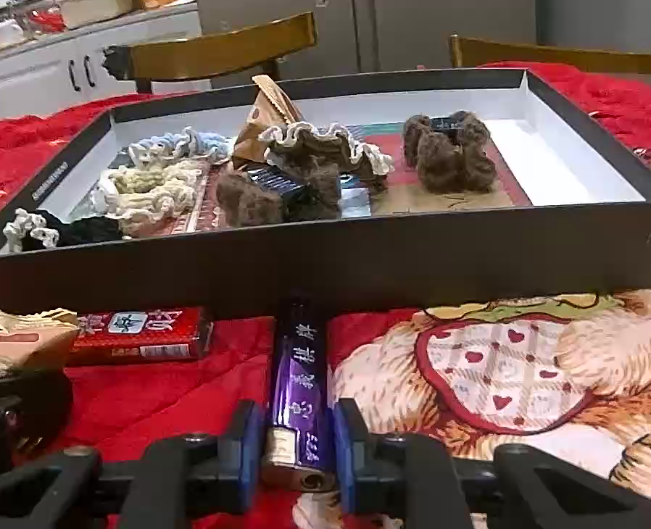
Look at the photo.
How much further from the lens than pixel (649,400) is pixel (128,67)?
A: 172.5 centimeters
B: 48.1 centimeters
C: 91.1 centimeters
D: 25.4 centimeters
Answer:
C
Give me the range from the camera to pixel (481,315).
A: 11.2 centimeters
B: 6.1 centimeters
C: 20.7 centimeters
Answer:
C
Compute the depth of pixel (43,515) in camera coordinates.
A: 6.1 centimeters
B: 9.3 centimeters
Answer:
A
how far away is pixel (121,91) from the camera in this shot
A: 169.9 centimeters
B: 261.9 centimeters
C: 403.6 centimeters
Answer:
A
How far are pixel (649,400) and pixel (481,315) from each other?
A: 7.5 centimeters
B: 5.0 centimeters
Answer:
A
Distance from pixel (361,85) to pixel (121,91)?
A: 157.3 centimeters
B: 76.9 centimeters
Answer:
A
At what distance from the camera does pixel (381,107) appear?
A: 67.4 centimeters
B: 38.2 centimeters
Answer:
B
